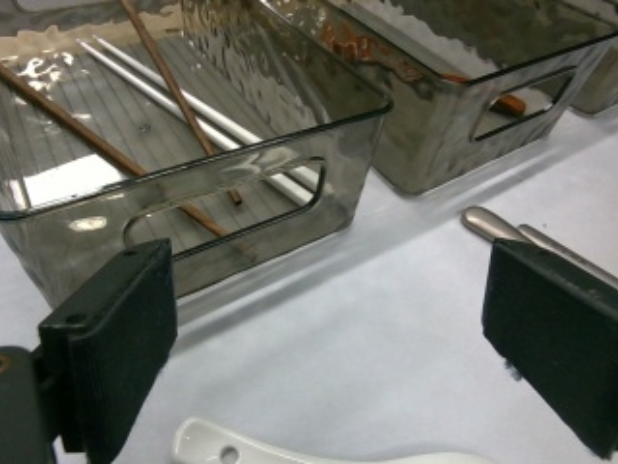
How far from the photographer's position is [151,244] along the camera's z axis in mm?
94

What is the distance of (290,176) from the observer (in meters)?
0.245

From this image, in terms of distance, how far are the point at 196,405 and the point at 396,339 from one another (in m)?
0.092

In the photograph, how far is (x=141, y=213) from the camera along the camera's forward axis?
14.1 cm

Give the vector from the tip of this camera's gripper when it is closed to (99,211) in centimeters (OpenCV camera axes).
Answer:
(-7.3, -1.4, 1.7)

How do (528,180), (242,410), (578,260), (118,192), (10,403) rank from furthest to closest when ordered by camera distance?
(528,180) → (578,260) → (242,410) → (118,192) → (10,403)

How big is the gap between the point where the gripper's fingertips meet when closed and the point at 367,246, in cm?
11.5

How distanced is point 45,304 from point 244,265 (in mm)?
90

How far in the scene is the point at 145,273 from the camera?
8.1 centimetres

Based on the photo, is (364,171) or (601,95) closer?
(364,171)

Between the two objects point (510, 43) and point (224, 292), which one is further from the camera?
point (510, 43)

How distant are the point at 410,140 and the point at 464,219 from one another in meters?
0.056

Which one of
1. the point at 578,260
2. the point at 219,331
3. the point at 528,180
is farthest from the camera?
the point at 528,180

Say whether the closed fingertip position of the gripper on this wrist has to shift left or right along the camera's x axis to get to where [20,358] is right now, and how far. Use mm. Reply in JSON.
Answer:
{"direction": "left", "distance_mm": 49}

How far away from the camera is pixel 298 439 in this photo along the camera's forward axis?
0.160m

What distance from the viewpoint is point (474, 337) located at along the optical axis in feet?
0.649

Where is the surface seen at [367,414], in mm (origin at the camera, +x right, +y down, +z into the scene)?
(24, 74, 169)

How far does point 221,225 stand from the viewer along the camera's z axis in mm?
221

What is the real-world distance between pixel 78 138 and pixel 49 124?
0.025 metres

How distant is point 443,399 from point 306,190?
125 millimetres

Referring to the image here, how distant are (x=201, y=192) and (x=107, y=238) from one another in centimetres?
3.6

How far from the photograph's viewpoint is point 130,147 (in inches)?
9.91

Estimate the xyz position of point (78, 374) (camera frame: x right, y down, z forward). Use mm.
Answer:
(-35, 21, 62)

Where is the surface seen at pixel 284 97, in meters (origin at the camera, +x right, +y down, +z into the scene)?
(-0.015, -0.080, 0.251)

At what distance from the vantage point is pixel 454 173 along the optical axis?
25.9cm

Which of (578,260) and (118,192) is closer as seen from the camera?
(118,192)

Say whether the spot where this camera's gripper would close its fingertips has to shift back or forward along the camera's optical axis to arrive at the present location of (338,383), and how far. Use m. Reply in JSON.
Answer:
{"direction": "forward", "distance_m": 0.062}
